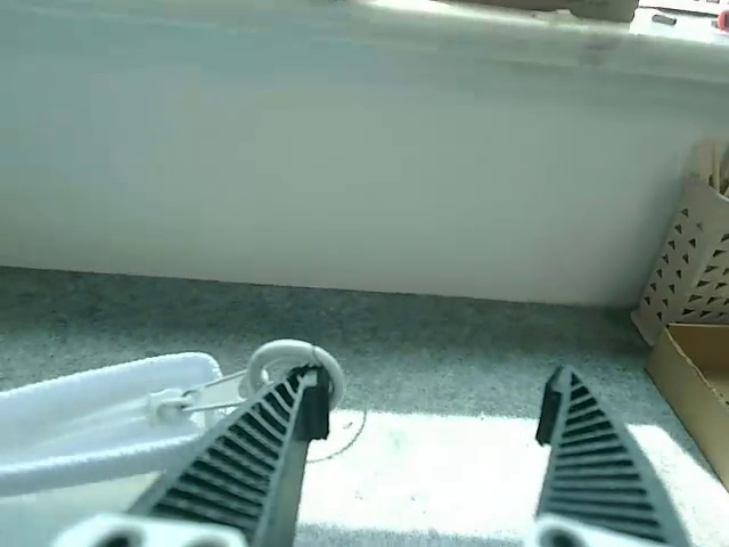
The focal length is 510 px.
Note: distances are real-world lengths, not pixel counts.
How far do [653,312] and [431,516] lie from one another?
0.33 metres

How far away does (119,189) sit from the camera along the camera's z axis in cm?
45.9

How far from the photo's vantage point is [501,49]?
40.4cm

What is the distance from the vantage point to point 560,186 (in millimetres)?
502

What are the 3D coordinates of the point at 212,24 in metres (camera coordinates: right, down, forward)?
(-0.126, -0.189, 0.391)

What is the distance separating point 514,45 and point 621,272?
0.28 metres

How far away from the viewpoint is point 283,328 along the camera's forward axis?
482mm

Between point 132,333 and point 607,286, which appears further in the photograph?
point 607,286

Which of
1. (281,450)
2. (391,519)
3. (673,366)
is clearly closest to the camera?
(281,450)

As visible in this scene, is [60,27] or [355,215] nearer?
[60,27]

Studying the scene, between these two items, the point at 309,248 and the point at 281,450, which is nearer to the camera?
the point at 281,450

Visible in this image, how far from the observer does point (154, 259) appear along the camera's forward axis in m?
0.50

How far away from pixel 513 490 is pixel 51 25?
47.3 centimetres

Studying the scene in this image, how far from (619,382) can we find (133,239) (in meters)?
0.47

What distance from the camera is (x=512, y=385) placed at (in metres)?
0.45

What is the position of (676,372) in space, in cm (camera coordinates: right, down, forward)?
(25.6, 8.4, 44.4)

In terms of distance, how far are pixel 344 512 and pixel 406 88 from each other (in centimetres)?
33.0

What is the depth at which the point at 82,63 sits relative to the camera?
15.69 inches

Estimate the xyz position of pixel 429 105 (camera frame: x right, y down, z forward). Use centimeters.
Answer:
(4.5, -14.6, 44.6)

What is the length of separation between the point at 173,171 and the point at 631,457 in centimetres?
44.9

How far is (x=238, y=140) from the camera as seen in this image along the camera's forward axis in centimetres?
44.6

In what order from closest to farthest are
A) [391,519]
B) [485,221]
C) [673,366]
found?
[391,519] → [673,366] → [485,221]

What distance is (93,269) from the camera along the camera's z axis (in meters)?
0.50
